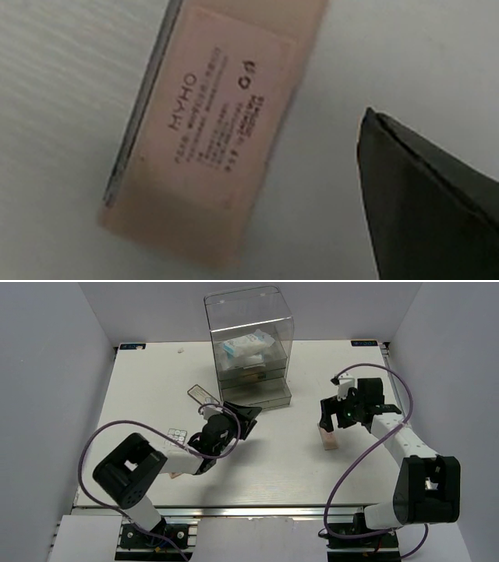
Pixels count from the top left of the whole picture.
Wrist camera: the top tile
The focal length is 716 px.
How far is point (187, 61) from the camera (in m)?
0.223
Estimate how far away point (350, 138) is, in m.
0.230
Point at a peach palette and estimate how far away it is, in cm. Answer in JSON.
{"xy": [219, 89], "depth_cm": 22.3}
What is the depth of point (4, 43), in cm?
23.9
